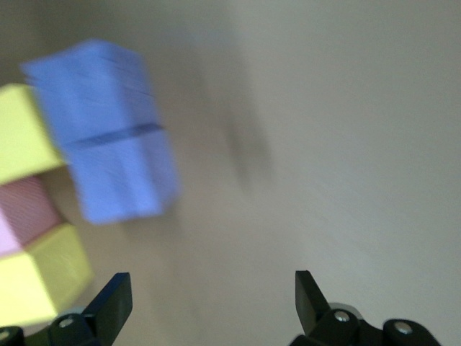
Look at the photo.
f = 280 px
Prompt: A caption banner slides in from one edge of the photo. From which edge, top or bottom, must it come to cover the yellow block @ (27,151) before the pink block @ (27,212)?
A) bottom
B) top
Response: B

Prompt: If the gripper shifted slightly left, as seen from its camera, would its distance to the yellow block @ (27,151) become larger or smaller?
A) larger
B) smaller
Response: B

